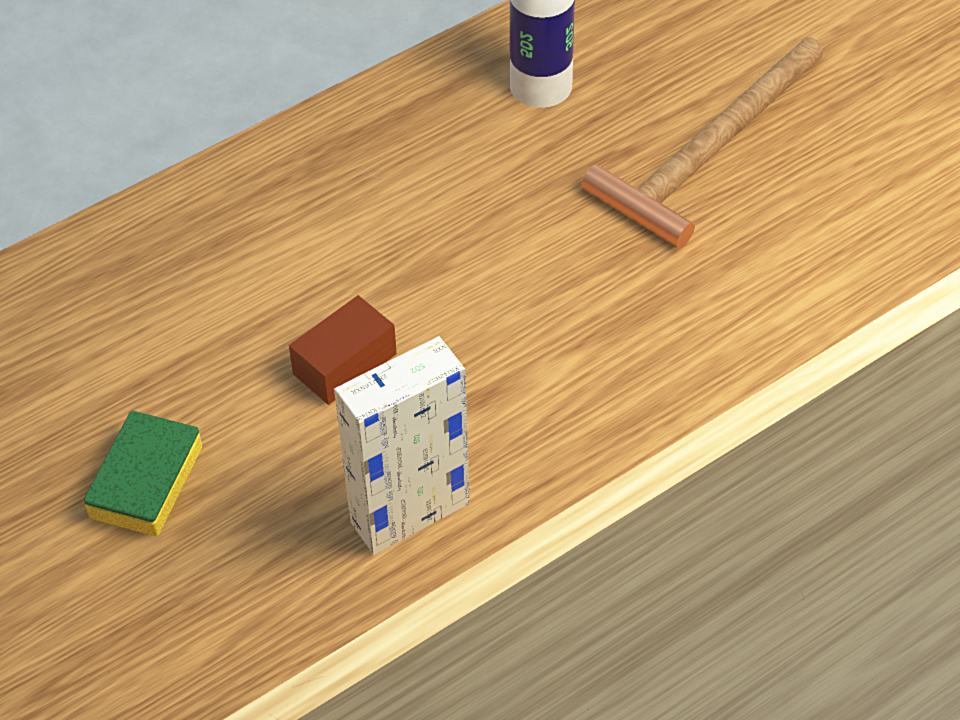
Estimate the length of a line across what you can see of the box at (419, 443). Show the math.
Real size: about 9.9 cm
Edge pixels: (342, 453), (467, 438)
Size in pixels = sqrt((467 - 342)^2 + (453 - 438)^2) = 126 px
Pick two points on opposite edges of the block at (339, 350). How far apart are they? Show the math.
Real size: about 9.0 cm
Edge pixels: (300, 380), (385, 317)
Size in pixels = sqrt((385 - 300)^2 + (380 - 317)^2) = 106 px
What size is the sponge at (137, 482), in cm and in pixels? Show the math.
Real size: about 9.9 cm
Edge pixels: (116, 525), (169, 420)
Size in pixels = sqrt((169 - 116)^2 + (525 - 420)^2) = 118 px
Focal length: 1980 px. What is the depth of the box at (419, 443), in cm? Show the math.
Distance from the camera = focal length * real size / size in pixels = 1980 * 9.9 / 126 = 155.6 cm
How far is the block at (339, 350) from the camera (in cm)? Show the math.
Distance from the camera = focal length * real size / size in pixels = 1980 * 9.0 / 106 = 168.1 cm
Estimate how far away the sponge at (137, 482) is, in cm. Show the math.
Distance from the camera = focal length * real size / size in pixels = 1980 * 9.9 / 118 = 166.1 cm
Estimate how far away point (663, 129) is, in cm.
187.2
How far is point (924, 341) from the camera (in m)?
1.07
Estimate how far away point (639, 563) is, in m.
1.04
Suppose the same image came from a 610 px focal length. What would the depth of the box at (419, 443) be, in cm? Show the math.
Distance from the camera = focal length * real size / size in pixels = 610 * 9.9 / 126 = 47.9 cm
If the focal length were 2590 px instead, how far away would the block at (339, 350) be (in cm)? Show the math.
Distance from the camera = focal length * real size / size in pixels = 2590 * 9.0 / 106 = 219.9 cm
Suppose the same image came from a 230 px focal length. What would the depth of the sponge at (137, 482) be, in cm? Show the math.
Distance from the camera = focal length * real size / size in pixels = 230 * 9.9 / 118 = 19.3 cm
